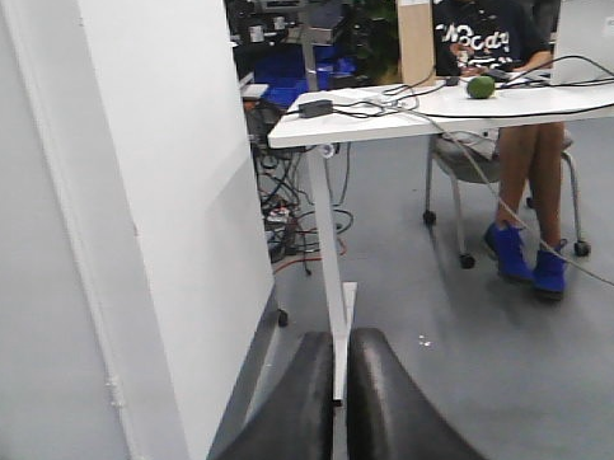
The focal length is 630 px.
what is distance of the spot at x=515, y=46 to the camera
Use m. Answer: 2.062
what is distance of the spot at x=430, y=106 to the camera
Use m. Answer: 1.595
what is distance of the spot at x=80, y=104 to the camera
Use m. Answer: 1.062
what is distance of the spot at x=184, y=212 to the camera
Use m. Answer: 1.383
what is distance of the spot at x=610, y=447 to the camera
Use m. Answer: 1.436
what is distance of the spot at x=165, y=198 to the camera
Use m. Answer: 1.283
